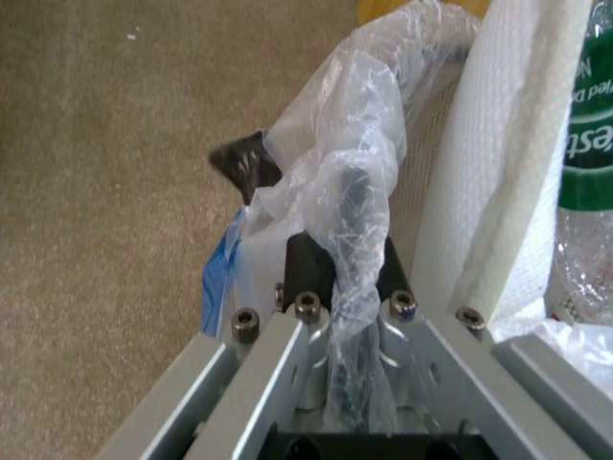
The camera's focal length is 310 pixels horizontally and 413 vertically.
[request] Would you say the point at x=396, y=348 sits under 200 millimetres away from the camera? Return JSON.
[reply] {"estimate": true}
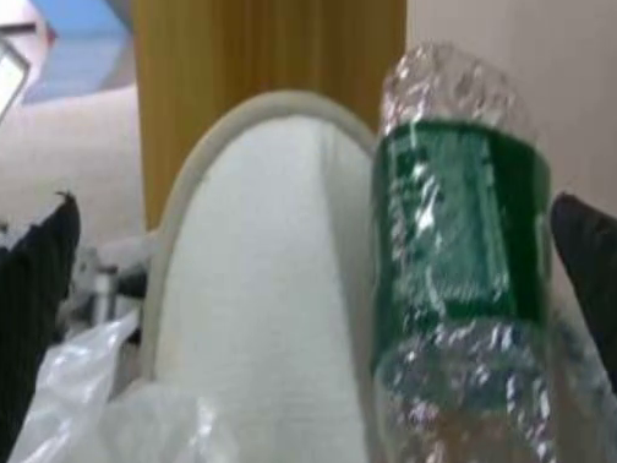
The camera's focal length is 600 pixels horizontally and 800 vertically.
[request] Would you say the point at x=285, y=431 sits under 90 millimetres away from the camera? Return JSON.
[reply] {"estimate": false}
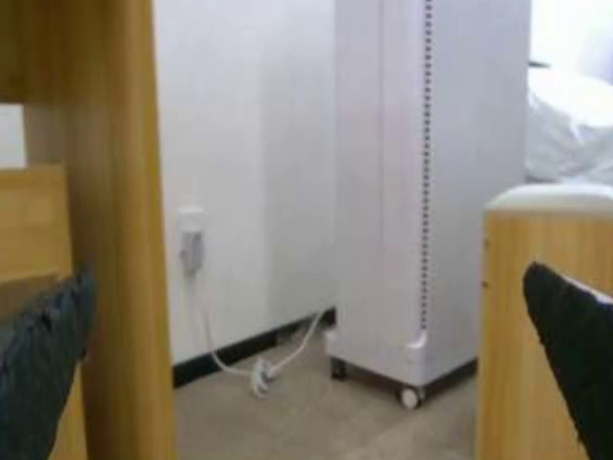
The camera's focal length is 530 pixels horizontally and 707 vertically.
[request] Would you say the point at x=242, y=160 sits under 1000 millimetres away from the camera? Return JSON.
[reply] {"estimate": false}
